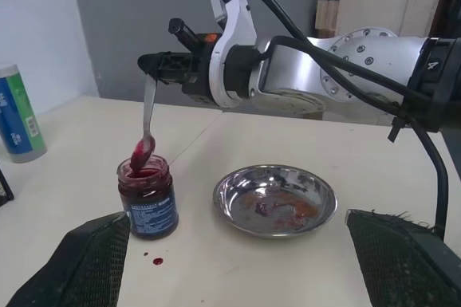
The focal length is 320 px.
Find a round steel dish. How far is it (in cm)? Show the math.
Pixel: (269, 201)
Opposite edges: (214, 201), (336, 201)
Span in the image = 336 - 214 = 122 px
Actual span ~ 13.7 cm
Depth = focal length * actual span / span in the image = 320 * 13.7 / 122 = 35.9 cm
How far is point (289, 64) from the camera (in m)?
0.24
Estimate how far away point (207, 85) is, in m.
0.27
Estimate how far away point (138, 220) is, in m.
0.33
